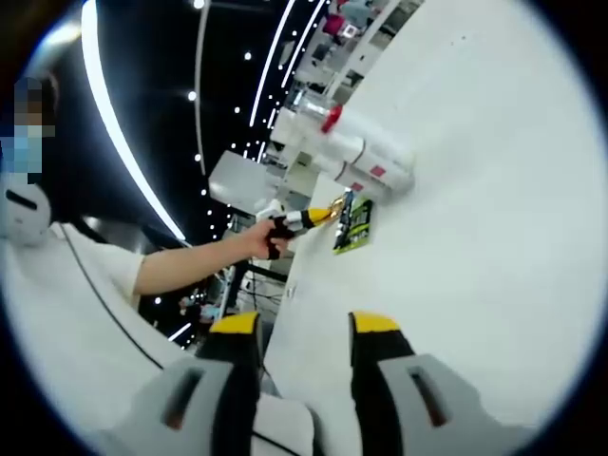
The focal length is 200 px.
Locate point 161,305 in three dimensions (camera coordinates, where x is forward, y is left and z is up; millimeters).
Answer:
(3402, 3311, -1834)

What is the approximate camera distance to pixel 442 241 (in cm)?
14.9

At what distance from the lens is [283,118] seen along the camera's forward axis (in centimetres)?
23.5

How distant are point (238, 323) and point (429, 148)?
26.5 cm

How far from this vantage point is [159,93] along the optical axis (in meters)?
1.669

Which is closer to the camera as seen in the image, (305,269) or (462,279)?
(462,279)

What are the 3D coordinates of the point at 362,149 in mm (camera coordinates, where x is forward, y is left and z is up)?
(199, -62, 82)

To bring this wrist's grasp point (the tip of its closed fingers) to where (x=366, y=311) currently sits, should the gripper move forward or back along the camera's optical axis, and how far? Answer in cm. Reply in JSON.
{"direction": "forward", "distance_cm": 8.6}

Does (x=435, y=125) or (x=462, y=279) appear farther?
(x=435, y=125)

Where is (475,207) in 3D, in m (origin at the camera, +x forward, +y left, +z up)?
(0.121, -0.142, 0.015)

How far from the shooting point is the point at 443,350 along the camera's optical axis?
100mm

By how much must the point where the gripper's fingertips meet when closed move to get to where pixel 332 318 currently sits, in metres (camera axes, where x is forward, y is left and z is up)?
(0.147, -0.030, -0.085)

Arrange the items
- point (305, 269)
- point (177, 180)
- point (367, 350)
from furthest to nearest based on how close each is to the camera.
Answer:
point (177, 180) > point (305, 269) > point (367, 350)

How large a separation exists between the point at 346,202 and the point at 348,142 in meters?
0.210

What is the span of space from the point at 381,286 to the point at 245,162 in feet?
15.976

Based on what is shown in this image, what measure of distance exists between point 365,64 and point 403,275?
219.7 centimetres

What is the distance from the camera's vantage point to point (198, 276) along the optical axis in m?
0.408

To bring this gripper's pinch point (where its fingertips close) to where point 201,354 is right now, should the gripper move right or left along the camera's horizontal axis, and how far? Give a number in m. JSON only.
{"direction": "left", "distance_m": 0.054}

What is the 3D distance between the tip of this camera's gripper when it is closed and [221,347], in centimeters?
7.5

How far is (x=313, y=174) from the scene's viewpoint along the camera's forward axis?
3867 mm

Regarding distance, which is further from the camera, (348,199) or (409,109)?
(348,199)

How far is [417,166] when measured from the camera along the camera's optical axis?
0.217 meters

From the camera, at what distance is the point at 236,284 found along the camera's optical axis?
27.48 inches

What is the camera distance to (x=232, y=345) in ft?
0.239

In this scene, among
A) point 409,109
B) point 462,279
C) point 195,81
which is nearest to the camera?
point 462,279

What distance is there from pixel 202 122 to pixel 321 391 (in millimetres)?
4301

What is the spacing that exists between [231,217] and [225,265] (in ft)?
16.313
